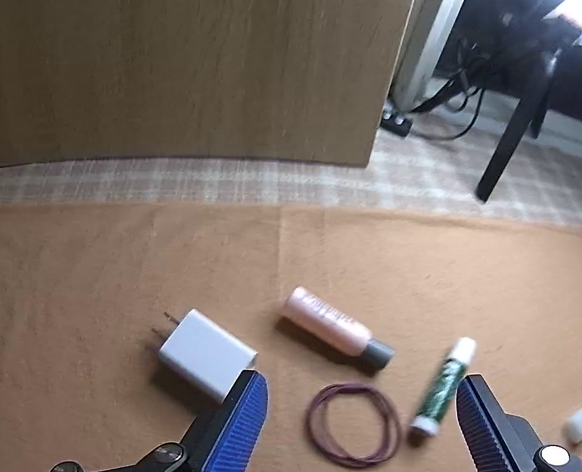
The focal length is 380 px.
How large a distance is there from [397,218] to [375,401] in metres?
0.148

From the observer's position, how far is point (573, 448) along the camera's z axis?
0.185 m

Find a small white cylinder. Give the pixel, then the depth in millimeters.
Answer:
[581, 422], 186 millimeters

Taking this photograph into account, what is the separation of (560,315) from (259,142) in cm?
29.4

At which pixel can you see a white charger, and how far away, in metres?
(206,360), 0.197 metres

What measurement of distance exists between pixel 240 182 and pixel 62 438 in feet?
0.763

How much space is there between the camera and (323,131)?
30.8 cm

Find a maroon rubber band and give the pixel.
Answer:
(354, 428)

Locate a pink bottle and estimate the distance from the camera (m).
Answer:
(336, 329), 0.218 m

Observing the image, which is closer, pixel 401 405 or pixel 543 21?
pixel 401 405

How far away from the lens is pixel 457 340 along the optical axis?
23.6cm

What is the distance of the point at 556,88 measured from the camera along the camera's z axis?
1.312 ft

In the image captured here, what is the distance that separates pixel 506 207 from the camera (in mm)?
327

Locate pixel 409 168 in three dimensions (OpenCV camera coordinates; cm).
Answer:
(10.9, -6.5, 34.0)

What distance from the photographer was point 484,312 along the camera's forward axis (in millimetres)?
251

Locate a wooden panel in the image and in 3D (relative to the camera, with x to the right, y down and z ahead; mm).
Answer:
(144, 11), at (-116, -167, 233)

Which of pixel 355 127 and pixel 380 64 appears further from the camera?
pixel 355 127

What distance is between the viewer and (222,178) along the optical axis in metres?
0.311

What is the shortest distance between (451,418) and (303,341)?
0.352 feet

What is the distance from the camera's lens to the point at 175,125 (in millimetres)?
301

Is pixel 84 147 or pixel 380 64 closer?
pixel 380 64

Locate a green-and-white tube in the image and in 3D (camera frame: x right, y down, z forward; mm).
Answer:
[444, 388], at (91, 92, 202)

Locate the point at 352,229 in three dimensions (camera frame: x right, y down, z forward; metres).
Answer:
(0.046, -0.005, 0.286)
